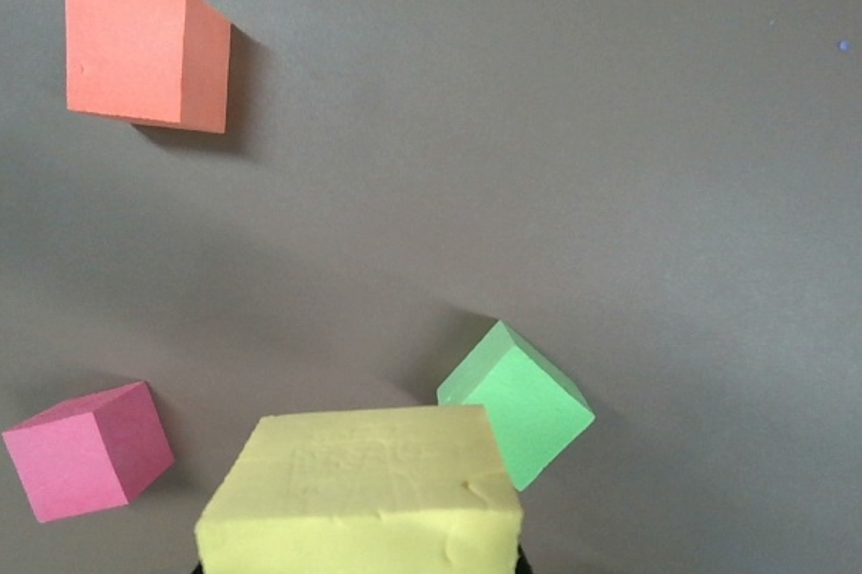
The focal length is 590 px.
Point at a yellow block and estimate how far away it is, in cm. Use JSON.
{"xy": [356, 533], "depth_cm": 11.3}
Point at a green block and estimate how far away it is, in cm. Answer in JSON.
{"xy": [535, 405], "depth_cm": 30.9}
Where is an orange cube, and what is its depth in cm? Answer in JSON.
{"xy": [149, 47], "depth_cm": 28.2}
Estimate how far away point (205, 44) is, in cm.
30.2
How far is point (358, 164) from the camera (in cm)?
34.5
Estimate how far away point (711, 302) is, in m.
0.350
